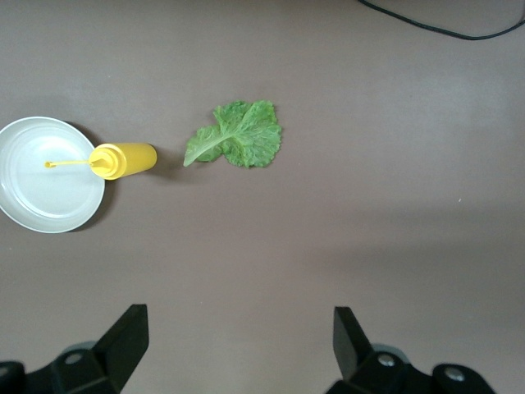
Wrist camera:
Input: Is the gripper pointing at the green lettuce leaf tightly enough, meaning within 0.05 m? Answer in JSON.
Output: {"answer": false}
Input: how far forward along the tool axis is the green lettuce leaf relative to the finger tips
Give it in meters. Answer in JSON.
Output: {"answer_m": 0.38}
